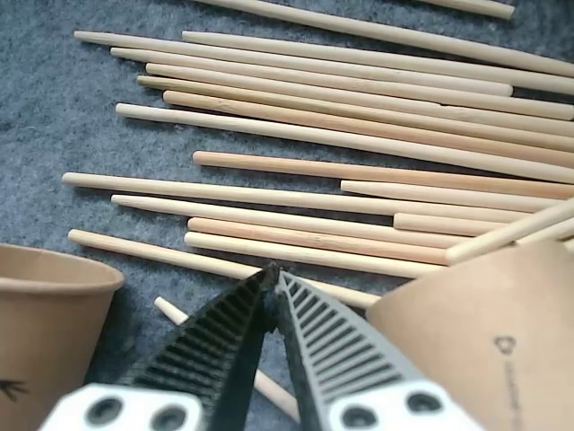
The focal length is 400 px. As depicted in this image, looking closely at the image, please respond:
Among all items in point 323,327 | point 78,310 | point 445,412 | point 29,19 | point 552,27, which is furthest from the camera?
point 29,19

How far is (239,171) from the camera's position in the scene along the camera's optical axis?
166 mm

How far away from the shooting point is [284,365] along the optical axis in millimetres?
145

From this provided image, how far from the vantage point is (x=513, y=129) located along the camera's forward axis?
0.479ft

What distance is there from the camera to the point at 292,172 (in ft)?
0.52

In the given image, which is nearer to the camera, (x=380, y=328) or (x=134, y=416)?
(x=134, y=416)

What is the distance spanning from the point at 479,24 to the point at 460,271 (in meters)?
0.12

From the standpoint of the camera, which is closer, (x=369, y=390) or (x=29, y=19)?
(x=369, y=390)

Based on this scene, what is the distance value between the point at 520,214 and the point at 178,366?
12.1cm

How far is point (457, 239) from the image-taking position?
0.14 metres

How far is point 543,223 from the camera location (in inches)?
5.20

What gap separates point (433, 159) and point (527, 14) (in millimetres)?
70

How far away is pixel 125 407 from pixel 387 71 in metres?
0.14

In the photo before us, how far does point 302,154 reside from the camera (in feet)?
0.53

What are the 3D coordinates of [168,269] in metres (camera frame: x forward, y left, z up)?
(0.162, 0.047, -0.021)

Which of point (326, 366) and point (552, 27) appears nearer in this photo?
point (326, 366)

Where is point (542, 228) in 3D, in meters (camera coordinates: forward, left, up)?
(0.132, -0.083, -0.004)

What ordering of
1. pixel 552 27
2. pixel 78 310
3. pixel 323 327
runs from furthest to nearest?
pixel 552 27
pixel 78 310
pixel 323 327

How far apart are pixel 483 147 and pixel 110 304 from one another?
6.08 inches

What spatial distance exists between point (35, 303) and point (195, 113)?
9.5cm

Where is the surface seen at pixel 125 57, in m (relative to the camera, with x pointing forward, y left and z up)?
(0.187, 0.074, 0.073)

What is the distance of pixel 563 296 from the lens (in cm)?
8.5

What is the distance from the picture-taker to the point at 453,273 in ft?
0.31
